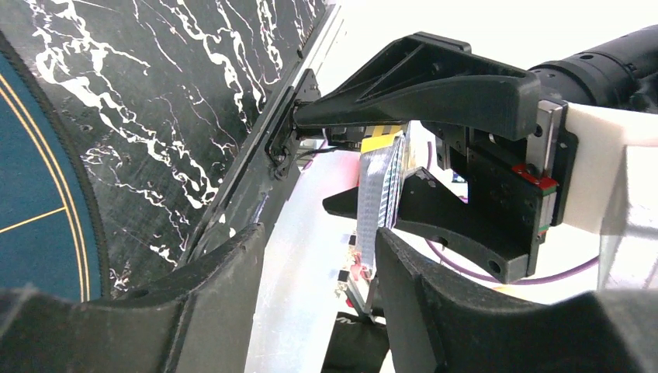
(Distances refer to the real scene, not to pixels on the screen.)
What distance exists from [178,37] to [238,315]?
0.321 m

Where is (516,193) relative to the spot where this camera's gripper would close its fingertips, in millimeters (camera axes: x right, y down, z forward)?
(93, -16, 7)

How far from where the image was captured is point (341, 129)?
505 mm

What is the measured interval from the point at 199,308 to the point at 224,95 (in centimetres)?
37.4

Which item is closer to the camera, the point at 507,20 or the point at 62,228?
the point at 62,228

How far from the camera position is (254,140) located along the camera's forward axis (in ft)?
1.553

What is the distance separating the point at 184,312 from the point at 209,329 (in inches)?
0.70

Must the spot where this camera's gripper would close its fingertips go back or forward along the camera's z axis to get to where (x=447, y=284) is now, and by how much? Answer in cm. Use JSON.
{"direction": "back", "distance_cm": 6.8}

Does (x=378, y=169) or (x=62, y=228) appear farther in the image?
(x=62, y=228)

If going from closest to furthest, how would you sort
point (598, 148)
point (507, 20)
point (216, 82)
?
point (598, 148), point (216, 82), point (507, 20)

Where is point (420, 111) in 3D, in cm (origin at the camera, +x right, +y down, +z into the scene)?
(4.4, -3.6, 15.2)

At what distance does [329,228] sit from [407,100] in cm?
64.6

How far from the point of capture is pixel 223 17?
0.388 metres

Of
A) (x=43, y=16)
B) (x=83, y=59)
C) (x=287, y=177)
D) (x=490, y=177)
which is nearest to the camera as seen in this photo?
(x=490, y=177)

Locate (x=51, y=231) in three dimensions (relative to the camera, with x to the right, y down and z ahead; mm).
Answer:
(-199, 31, 243)

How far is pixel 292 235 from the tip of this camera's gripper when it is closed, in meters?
0.474

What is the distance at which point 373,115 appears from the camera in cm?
16.6

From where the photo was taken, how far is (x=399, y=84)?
17.9 cm

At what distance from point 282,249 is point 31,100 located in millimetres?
418

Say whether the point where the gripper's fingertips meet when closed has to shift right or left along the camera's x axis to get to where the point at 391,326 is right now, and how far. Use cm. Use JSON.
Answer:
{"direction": "right", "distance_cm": 2.5}

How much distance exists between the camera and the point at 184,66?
344 mm

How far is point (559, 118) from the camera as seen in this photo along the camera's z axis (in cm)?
13.1

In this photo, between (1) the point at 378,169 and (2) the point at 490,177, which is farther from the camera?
(2) the point at 490,177

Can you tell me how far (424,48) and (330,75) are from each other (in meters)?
0.550

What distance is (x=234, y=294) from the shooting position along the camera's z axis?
101mm

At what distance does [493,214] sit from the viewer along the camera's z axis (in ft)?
0.590

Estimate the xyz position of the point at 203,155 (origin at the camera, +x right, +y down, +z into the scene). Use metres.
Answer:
(-0.137, -0.039, 0.385)
